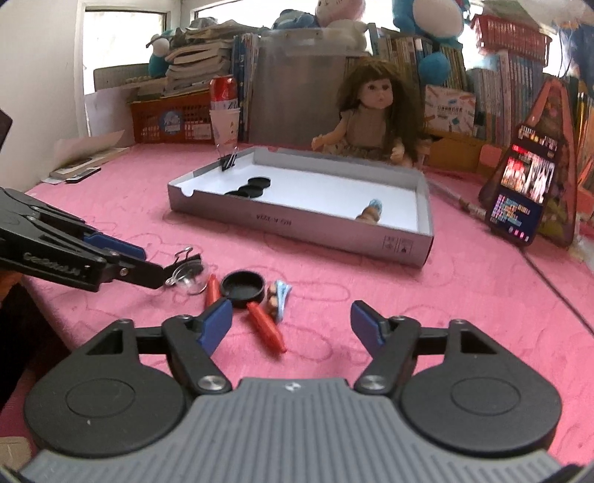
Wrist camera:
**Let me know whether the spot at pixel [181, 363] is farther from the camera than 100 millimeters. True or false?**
False

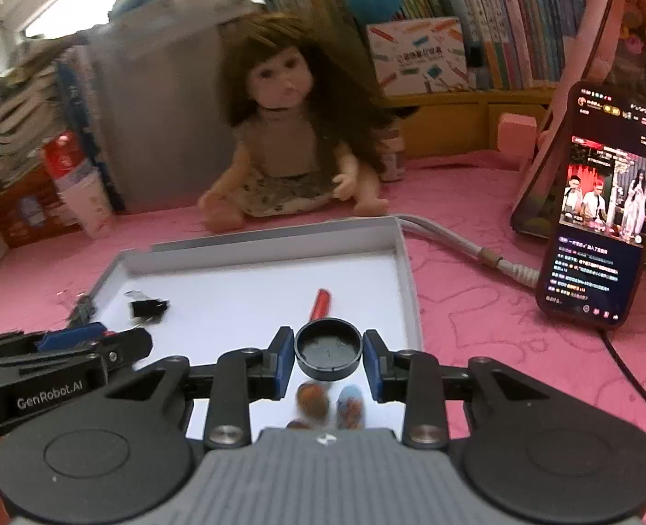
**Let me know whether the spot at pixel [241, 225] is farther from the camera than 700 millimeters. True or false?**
False

